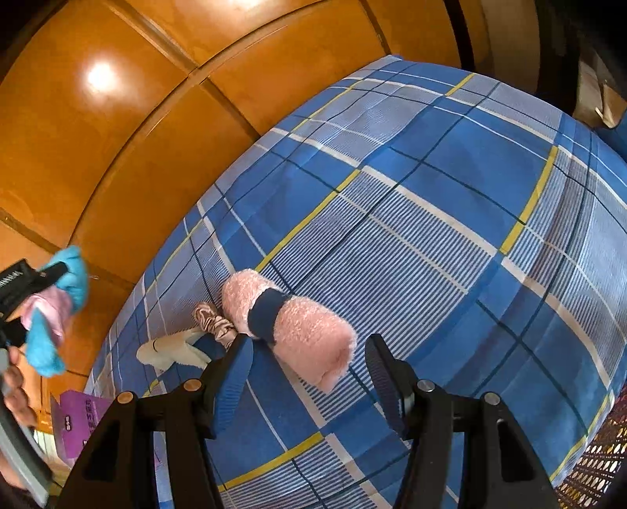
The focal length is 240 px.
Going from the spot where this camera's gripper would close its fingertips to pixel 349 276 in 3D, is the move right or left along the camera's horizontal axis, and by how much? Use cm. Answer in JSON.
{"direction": "right", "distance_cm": 3.1}

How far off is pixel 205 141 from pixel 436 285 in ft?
1.282

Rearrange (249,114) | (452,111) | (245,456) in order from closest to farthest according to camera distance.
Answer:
(245,456)
(452,111)
(249,114)

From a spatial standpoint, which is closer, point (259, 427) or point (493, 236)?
point (493, 236)

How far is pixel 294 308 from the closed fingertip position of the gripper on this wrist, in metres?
0.028

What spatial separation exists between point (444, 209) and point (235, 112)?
355mm

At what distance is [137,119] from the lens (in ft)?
0.785

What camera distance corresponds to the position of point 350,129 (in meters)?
0.258

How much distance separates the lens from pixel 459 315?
5.30 inches

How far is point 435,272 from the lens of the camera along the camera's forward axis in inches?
6.09

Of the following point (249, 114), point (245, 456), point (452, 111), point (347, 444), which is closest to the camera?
point (347, 444)

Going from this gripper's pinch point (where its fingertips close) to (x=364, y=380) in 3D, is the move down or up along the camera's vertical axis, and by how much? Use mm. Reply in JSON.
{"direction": "down", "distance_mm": 36}

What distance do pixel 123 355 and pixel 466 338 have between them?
19.11 inches

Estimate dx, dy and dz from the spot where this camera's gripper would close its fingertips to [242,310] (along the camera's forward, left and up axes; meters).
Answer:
(0.048, 0.052, 0.008)

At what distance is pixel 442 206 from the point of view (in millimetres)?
169

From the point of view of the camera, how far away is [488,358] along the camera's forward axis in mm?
113

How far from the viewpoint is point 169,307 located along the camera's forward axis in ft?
0.943

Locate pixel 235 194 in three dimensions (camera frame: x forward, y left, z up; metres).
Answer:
(0.310, 0.101, 0.109)

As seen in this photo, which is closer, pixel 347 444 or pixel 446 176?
pixel 347 444

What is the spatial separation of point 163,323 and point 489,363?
35.7cm

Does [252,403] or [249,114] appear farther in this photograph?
[249,114]

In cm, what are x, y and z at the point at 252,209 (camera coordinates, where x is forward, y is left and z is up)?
(27.7, 6.7, 7.6)

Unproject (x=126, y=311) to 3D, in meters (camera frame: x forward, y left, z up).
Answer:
(0.362, 0.349, -0.074)

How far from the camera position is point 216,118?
1.034 ft

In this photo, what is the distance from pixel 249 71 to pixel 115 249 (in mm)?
392

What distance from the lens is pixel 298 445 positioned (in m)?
0.146

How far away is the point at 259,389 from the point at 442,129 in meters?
0.313
